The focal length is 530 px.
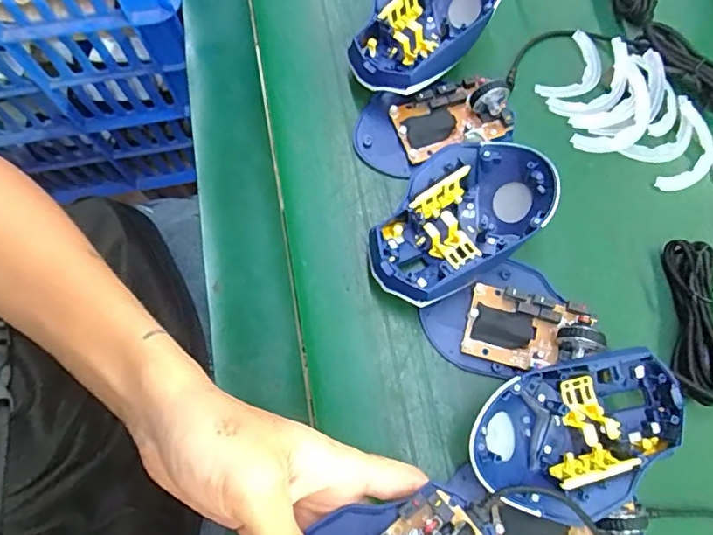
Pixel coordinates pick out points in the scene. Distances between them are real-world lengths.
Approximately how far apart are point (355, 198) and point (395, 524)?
0.197 m

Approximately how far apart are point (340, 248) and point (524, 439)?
0.158 meters

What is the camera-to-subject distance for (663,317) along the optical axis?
32.3 centimetres

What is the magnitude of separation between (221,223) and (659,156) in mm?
298

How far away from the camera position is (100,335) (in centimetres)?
27.0

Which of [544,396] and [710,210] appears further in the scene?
[710,210]

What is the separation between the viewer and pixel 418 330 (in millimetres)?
321

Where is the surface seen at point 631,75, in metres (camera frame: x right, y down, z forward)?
(0.192, -0.134, 0.356)

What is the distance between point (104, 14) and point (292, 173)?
0.204 meters

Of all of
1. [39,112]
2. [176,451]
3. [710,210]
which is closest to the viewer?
[176,451]

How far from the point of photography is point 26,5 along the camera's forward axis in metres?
0.401

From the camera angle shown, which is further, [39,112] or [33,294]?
[39,112]

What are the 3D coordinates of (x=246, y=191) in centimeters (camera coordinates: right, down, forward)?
(-7.1, -5.0, 34.8)

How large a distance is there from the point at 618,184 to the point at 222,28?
303mm

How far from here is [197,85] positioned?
36.8 centimetres

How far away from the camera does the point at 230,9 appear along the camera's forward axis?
15.61 inches

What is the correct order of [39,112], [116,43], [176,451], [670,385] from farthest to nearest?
[39,112] → [116,43] → [670,385] → [176,451]

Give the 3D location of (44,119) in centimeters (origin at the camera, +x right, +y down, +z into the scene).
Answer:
(-29.5, -14.1, 51.7)

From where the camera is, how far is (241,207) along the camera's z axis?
344 millimetres

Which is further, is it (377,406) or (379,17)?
(379,17)

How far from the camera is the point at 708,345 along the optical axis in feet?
0.983

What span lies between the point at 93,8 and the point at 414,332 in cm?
34.2

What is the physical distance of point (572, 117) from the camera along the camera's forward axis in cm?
36.3
